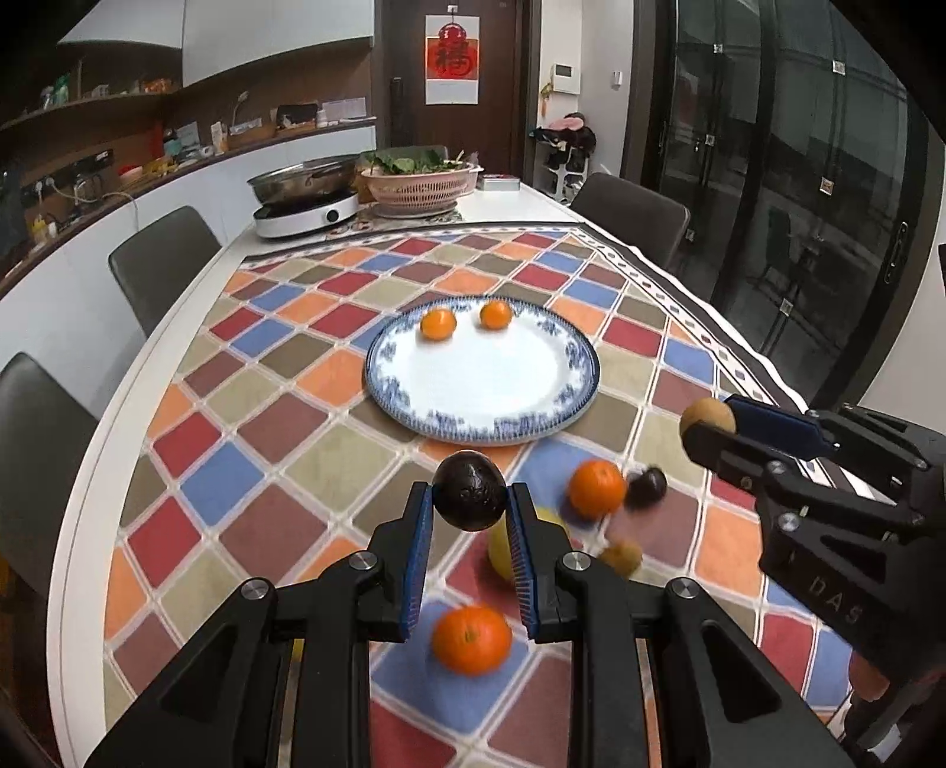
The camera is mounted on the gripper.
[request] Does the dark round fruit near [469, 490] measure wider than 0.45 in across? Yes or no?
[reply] Yes
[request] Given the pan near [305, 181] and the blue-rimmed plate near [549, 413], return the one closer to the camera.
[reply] The blue-rimmed plate
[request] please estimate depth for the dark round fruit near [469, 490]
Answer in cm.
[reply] Around 11.0 cm
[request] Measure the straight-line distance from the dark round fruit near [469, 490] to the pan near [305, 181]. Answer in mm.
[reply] Around 720 mm
